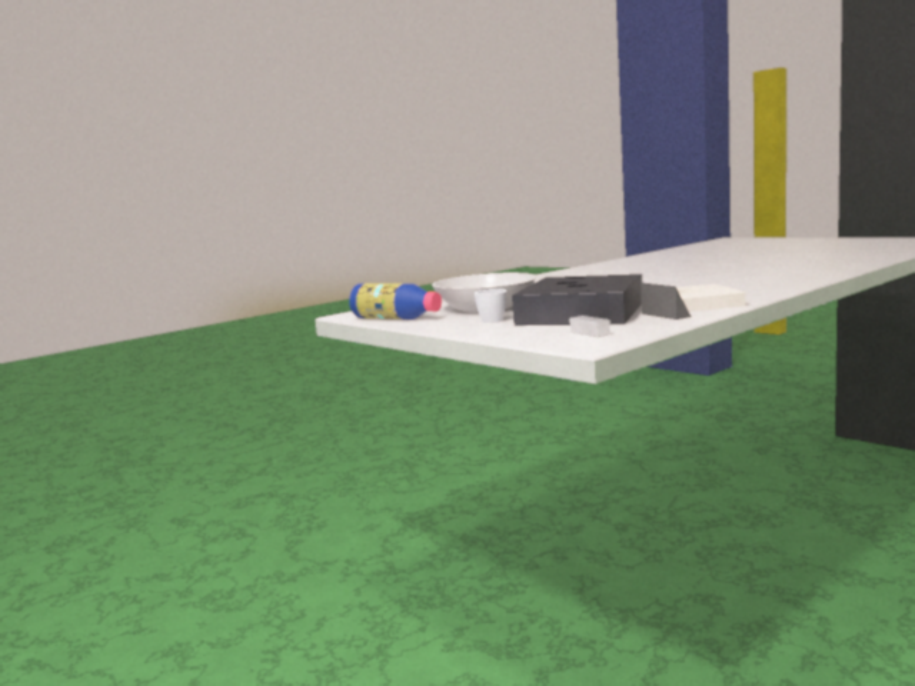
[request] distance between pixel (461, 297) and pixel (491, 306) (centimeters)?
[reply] 8.8
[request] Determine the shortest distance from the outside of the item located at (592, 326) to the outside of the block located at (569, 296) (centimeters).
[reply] 3.3
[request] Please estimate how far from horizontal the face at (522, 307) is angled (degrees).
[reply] 90
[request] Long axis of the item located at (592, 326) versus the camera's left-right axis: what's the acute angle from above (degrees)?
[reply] 58
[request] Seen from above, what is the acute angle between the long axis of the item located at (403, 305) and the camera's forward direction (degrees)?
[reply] 57
